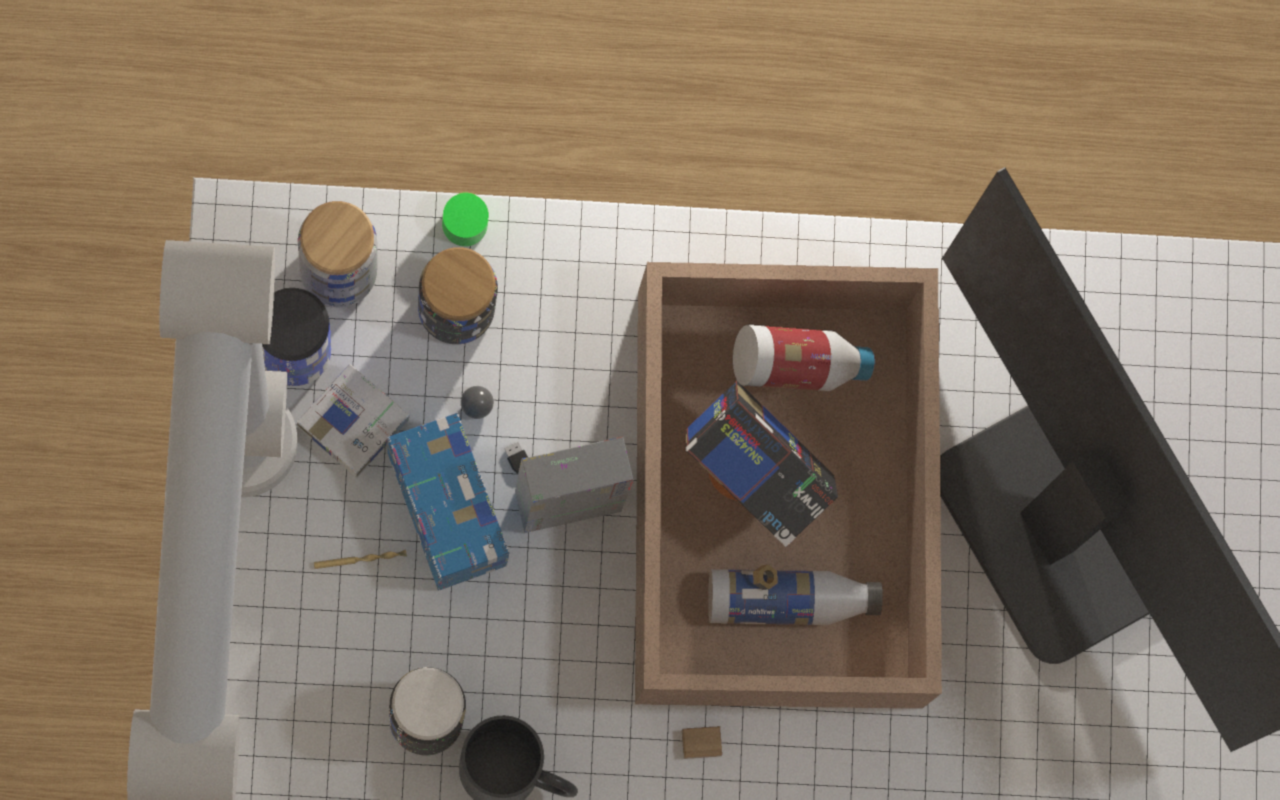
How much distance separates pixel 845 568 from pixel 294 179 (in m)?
1.189

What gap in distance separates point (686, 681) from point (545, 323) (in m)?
0.381

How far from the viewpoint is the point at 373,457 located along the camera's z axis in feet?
11.304

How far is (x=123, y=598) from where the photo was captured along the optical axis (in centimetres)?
431.0

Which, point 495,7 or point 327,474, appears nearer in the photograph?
point 327,474

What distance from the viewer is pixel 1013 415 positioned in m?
3.495

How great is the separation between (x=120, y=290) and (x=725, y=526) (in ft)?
3.803

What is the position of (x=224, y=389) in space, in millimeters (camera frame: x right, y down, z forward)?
(-313, -8, 2880)

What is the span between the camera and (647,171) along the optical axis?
444.6cm

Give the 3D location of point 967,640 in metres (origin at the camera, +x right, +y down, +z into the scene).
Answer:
(0.297, 0.218, 3.462)

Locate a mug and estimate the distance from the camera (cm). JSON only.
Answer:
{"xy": [507, 762], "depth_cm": 340.9}

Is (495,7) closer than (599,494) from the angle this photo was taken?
No

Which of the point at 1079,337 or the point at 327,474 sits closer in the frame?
the point at 1079,337

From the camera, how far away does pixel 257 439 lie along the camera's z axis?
327.0cm

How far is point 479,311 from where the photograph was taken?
3382 mm

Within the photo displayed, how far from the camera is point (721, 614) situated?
3409 mm

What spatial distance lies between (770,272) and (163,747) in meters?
0.759

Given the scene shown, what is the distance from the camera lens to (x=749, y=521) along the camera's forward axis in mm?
3466
